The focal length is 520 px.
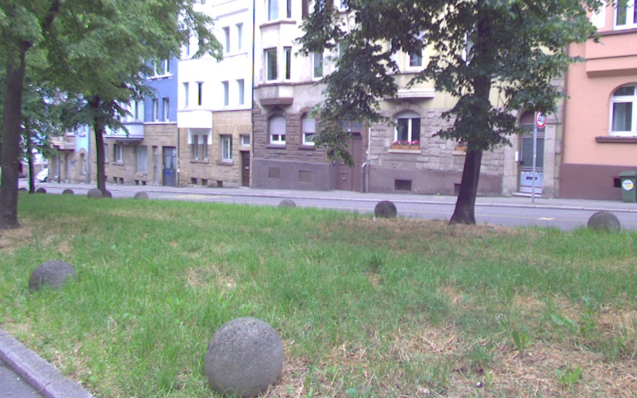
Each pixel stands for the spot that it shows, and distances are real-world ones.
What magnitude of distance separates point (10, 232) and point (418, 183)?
16.0 metres

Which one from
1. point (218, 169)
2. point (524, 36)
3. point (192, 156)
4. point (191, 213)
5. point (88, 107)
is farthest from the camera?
point (192, 156)

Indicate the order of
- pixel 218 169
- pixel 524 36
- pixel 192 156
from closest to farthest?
pixel 524 36 < pixel 218 169 < pixel 192 156

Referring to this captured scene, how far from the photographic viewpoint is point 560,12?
683cm

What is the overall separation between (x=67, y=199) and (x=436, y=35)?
8784 mm

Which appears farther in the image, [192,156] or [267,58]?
[192,156]

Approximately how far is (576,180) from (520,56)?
37.5ft

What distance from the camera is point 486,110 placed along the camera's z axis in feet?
23.9

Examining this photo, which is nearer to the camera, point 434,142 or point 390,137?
point 434,142

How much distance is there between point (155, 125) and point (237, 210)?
3125 centimetres

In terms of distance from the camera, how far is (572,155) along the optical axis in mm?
16610

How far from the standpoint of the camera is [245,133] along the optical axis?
29750 millimetres

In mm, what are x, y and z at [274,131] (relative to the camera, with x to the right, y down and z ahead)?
(-2347, -3550, 28273)

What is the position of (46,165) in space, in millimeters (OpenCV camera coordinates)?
(-26309, -3270, 53380)

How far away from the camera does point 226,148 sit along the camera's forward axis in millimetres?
31202

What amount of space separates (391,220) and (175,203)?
206 inches

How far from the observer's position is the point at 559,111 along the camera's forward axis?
1683 cm

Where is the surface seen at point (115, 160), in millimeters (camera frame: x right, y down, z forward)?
(-15652, -3011, 42081)

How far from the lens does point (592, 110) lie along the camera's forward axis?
16010mm

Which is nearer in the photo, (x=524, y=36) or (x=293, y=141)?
(x=524, y=36)

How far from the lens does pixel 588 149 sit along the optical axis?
16.2 meters

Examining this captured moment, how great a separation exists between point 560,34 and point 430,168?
14286 millimetres

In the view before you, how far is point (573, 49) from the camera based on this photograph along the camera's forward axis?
641 inches
